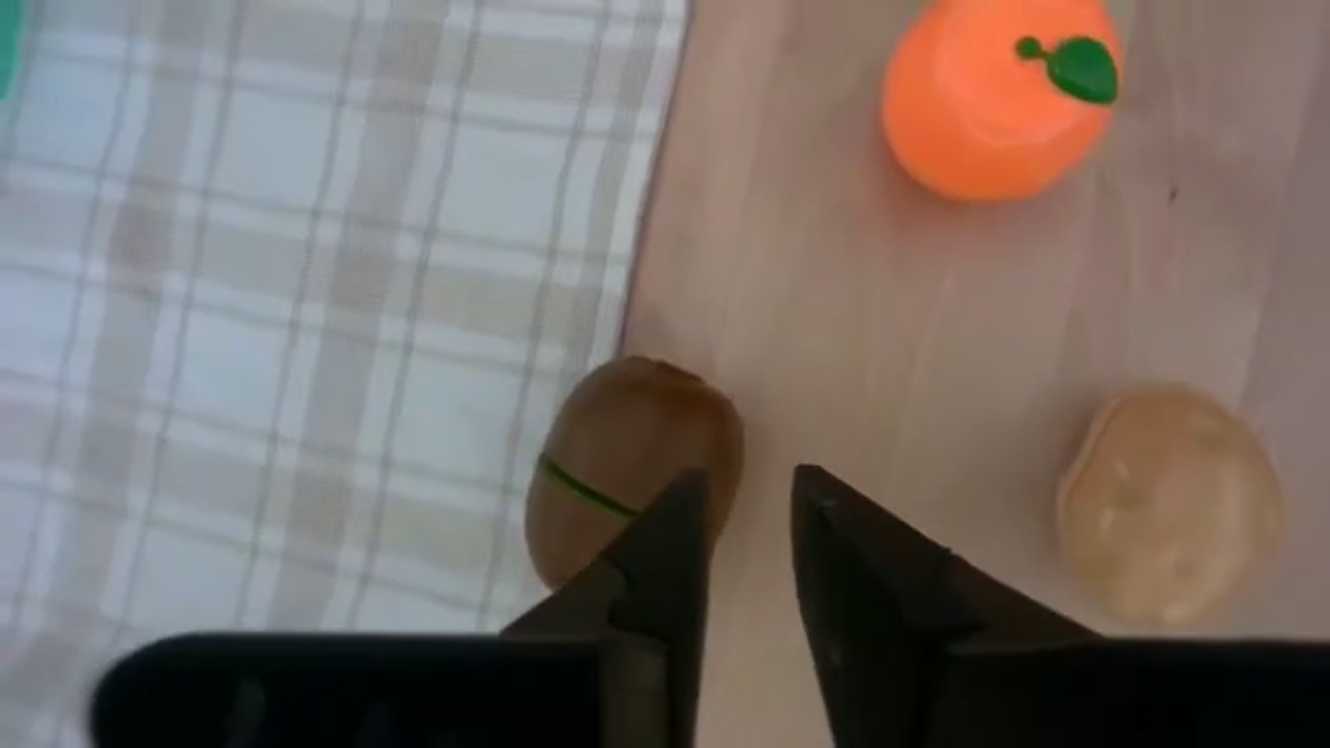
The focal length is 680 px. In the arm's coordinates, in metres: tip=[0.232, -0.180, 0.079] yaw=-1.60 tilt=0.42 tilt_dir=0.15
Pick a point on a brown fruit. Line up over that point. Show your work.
Brown fruit: pixel (649, 424)
Going straight down, the gripper lands at: (731, 476)
Gap right in the image ~ -0.019 m
Gap up in the image ~ 0.012 m
Image right, in the arm's axes = (cos(yaw), sin(yaw)) = (cos(-1.60), sin(-1.60)) = (-0.029, -1.000)
Image up, in the arm's axes = (-sin(yaw), cos(yaw)) = (1.000, -0.029)
Move = gap right * image right + gap up * image up = -0.019 * (-0.029, -1.000) + 0.012 * (1.000, -0.029) = (0.013, 0.019) m
Target = tip + move = (0.232, -0.180) + (0.013, 0.019) = (0.245, -0.161) m
Distance to move = sqrt(0.013**2 + 0.019**2) = 0.023 m
Lined up before moving (within 0.02 m)? 0.023 >= 0.02, so no
